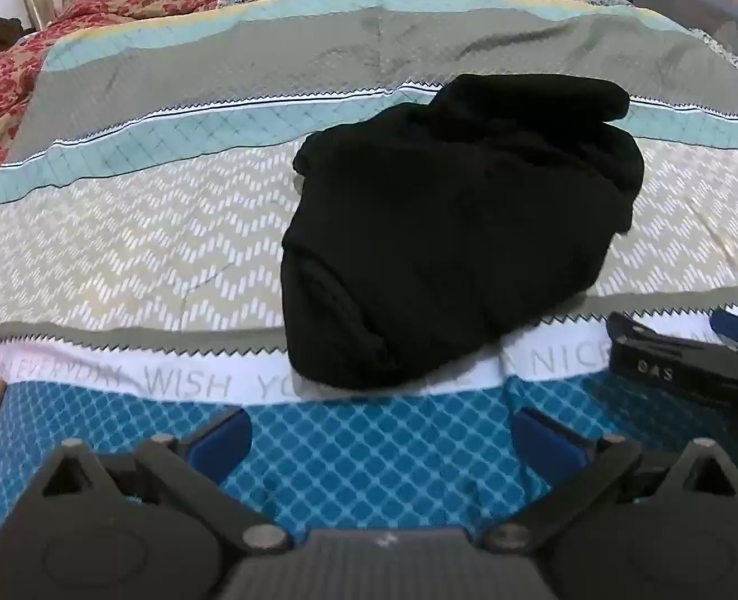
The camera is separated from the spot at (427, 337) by 200 mm.
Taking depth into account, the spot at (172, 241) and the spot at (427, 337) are 249 mm apart.
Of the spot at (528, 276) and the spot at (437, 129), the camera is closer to the spot at (528, 276).
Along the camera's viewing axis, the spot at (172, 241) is 332 mm out.
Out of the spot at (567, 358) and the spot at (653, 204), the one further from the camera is the spot at (653, 204).
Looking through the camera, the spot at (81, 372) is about 244 mm away.
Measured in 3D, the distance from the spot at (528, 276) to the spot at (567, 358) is 61 mm.
